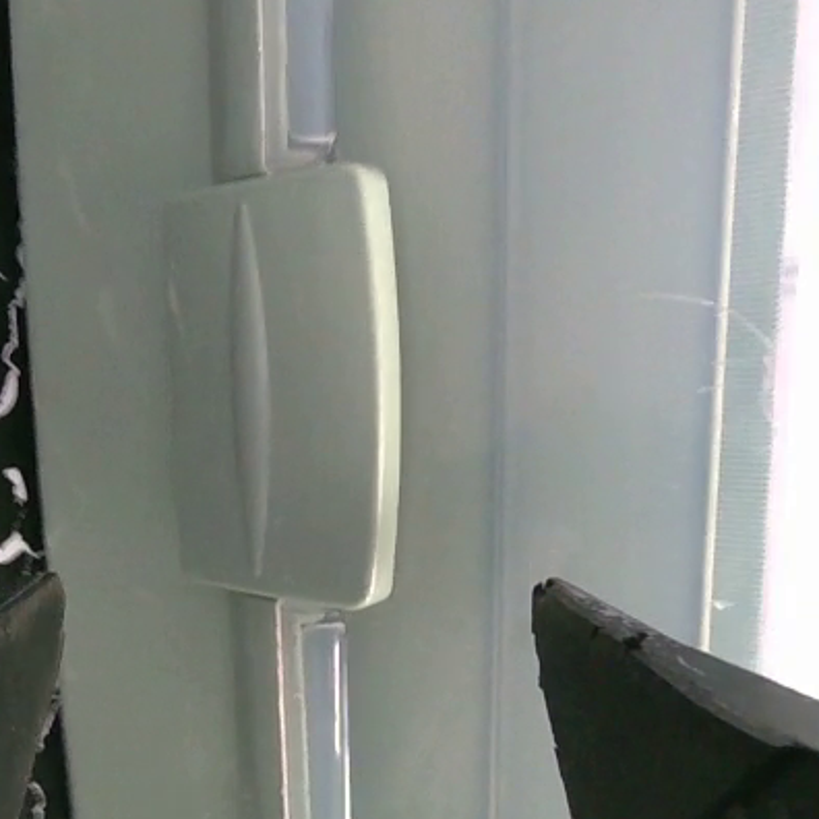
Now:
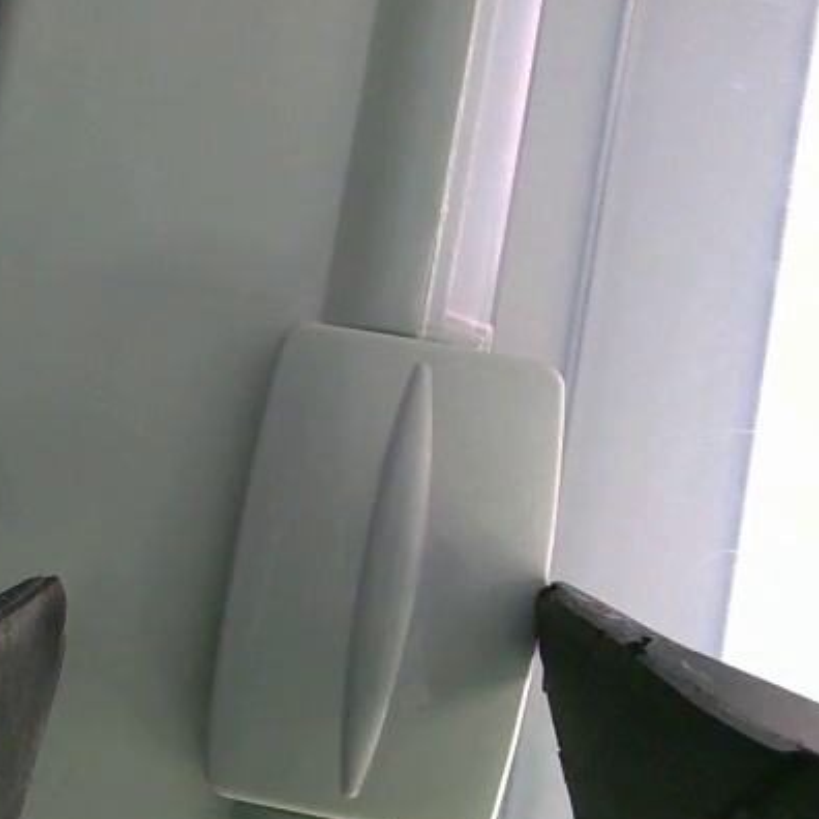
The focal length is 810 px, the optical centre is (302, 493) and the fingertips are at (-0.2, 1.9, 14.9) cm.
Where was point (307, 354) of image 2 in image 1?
[172, 226]
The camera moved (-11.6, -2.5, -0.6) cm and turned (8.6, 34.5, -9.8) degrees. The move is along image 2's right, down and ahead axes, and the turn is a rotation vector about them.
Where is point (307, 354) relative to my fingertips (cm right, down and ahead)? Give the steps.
Match in image 1: (172, 226)
Lens distortion: small
With the camera's turn undone = (172, 226) rotated by (-8.6, -34.5, 9.8) degrees = (-382, 222)
Disparity in x = -382 - 307 = -689 px
Pixels from centre = -382 - 302 = -684 px
Depth = (focal length × move right - pixels from centre × move ahead) / disparity = (810 × (-11.6) - (-684) × (-0.6)) / (-689) = (-9396 - 410.4) / (-689) = -9806.4 / (-689) = 14.2 cm
Right of the camera = (x - centre x) × depth / focal length = (307 - 302) × 14.2 / 810 = 0.1 cm
Down from the camera = (y - centre y) × depth / focal length = (354 - 493) × 14.2 / 810 = -2.4 cm
From the fingertips = (right, down, depth) - fingertips = (0.1, -2.4, 14.2) - (-0.2, 1.9, 14.9) = (0.3, -4.3, -0.7) cm
Is that point where the fingertips would close? no
